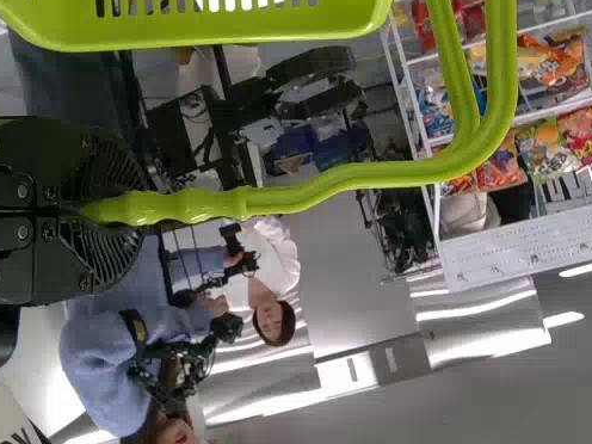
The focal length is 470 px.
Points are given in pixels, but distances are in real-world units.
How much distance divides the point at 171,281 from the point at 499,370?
3817mm

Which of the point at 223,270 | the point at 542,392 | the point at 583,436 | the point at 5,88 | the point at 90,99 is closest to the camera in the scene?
the point at 90,99

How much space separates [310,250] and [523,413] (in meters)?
1.994

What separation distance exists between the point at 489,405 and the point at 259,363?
6.021 ft

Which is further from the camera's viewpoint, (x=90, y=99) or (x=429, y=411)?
(x=429, y=411)

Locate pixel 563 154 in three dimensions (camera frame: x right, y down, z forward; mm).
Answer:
(957, -242, 1674)

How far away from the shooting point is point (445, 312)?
3838 millimetres

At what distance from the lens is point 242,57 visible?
8.162ft

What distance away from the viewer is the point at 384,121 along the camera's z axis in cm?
377.7

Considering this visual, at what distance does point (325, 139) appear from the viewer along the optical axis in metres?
4.346

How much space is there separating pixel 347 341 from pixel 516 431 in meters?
1.382

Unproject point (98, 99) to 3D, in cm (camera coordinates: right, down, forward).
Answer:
(-50.1, -31.0, 116.7)

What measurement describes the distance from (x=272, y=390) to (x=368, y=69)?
2683mm

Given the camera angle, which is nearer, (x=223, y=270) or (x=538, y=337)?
(x=223, y=270)

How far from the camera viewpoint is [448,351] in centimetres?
387.9

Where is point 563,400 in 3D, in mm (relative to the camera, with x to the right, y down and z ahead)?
(1931, 1288, 3414)

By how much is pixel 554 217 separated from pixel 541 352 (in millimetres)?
3280

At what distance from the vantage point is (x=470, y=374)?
13.899 ft

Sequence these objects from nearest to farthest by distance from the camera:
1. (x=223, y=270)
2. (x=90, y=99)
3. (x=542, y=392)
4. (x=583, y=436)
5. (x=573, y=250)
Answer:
(x=90, y=99) < (x=223, y=270) < (x=573, y=250) < (x=583, y=436) < (x=542, y=392)

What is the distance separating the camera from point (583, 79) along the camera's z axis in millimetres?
1708

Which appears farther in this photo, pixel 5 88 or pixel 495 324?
pixel 495 324

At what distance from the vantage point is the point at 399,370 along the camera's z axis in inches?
153.42

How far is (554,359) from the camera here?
13.778 ft
